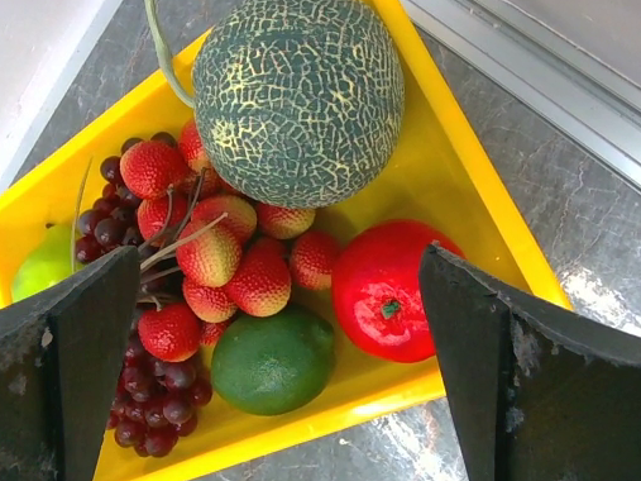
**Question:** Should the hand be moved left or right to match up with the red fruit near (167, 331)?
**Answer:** left

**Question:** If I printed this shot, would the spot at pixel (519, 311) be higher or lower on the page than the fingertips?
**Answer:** lower

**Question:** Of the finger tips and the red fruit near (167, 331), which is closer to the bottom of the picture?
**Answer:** the red fruit near (167, 331)

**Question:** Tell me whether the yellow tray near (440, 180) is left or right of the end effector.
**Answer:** right

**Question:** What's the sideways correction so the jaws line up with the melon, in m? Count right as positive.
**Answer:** +0.009

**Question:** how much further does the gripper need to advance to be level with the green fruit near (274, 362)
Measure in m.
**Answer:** 0.027

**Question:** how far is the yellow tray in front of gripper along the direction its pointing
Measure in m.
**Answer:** 0.119

